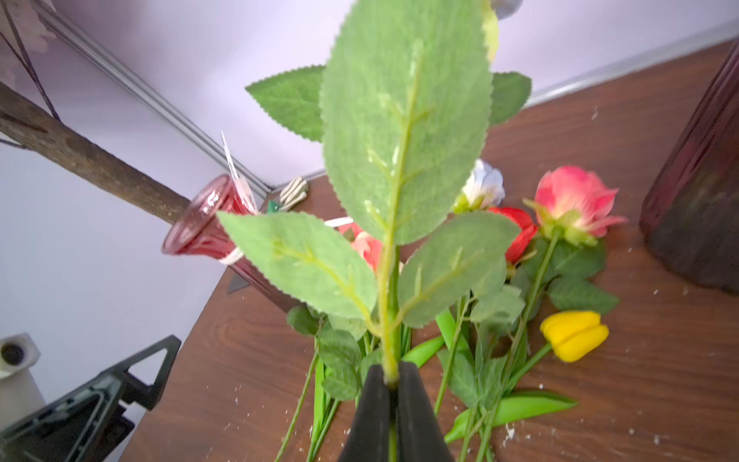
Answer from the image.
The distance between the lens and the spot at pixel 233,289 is 0.626 metres.
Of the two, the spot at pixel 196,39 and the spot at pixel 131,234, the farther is the spot at pixel 131,234.
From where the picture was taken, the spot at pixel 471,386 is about 0.236 metres away.
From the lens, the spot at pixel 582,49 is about 0.358 metres away.
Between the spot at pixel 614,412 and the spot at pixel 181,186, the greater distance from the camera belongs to the spot at pixel 181,186.
